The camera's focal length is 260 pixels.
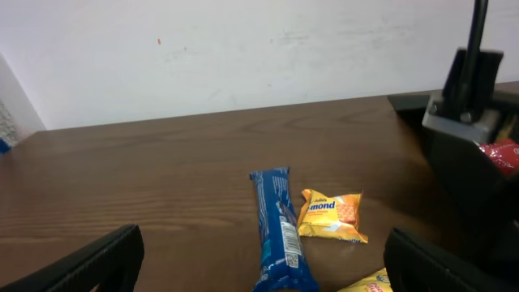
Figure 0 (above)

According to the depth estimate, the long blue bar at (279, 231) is 25.2 cm from the camera.
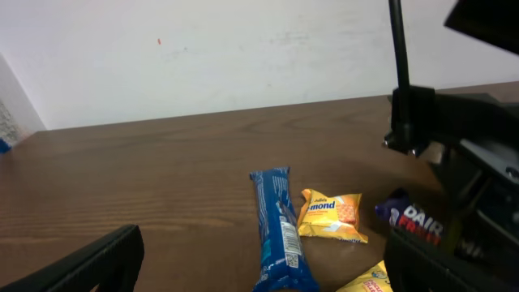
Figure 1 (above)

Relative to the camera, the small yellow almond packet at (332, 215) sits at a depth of 27.7 cm.
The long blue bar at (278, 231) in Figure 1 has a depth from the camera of 25.2 cm.
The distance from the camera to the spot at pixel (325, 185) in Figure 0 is 36.1 cm.
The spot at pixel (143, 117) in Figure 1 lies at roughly 63.9 cm from the camera.
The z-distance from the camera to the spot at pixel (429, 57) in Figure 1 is 55.8 cm.
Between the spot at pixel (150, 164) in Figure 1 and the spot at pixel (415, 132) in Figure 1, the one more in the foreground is the spot at pixel (415, 132) in Figure 1.
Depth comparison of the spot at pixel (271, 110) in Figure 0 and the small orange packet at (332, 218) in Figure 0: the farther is the spot at pixel (271, 110) in Figure 0.
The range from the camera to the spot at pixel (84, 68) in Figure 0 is 57.5 cm.
